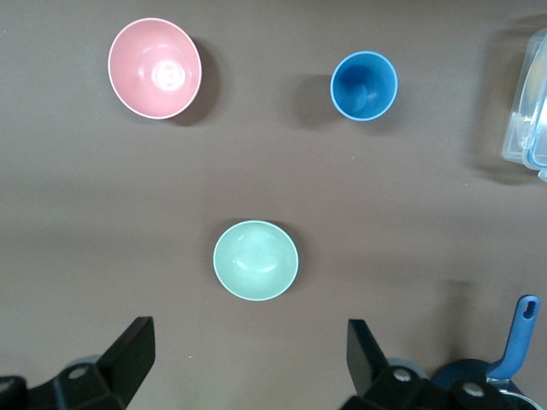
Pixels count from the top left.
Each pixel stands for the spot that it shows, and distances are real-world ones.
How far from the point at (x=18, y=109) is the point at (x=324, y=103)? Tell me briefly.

50.4 cm or so.

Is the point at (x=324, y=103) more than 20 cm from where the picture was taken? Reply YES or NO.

YES

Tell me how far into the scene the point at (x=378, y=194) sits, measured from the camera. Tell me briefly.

54.7 cm or so.

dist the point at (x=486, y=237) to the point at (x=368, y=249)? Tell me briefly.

19.8 cm

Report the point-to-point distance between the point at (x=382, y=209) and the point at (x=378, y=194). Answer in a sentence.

It's about 2.8 cm.

